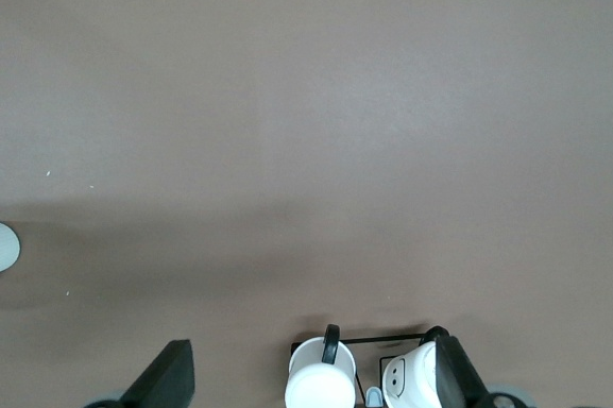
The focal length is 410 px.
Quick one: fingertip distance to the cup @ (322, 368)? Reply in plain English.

I'd put it at 36.9 centimeters.

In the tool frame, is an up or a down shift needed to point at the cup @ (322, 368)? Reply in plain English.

Go down.

